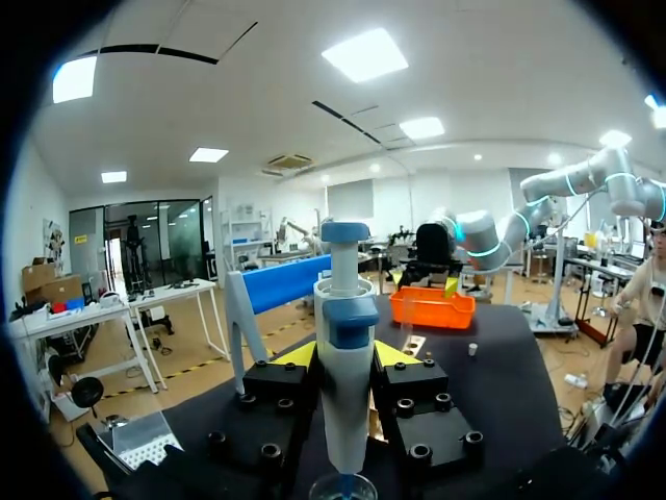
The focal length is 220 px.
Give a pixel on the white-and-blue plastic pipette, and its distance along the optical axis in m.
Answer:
(346, 396), 0.095 m

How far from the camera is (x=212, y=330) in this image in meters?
2.330

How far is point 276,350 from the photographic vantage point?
1.949m

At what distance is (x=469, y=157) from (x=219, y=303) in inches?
224.04

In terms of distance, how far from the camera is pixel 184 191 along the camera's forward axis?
4.518 meters

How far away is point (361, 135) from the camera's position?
3.193 metres

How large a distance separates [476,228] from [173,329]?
3338 millimetres

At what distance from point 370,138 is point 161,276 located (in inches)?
219.67

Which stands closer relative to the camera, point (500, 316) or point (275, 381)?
point (275, 381)

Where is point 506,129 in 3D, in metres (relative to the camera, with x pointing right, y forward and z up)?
(2.546, 2.286, 2.048)

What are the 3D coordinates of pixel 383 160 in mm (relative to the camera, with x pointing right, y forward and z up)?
(840, 4263, 2092)

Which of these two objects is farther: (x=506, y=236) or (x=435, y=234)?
(x=506, y=236)

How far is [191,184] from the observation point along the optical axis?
4352 millimetres

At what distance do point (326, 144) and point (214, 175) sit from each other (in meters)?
2.716

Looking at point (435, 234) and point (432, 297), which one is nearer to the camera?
point (435, 234)

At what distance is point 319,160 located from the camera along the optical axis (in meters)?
4.384

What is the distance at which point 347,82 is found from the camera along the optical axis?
1719 mm

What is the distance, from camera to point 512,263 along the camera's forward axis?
1.589 meters
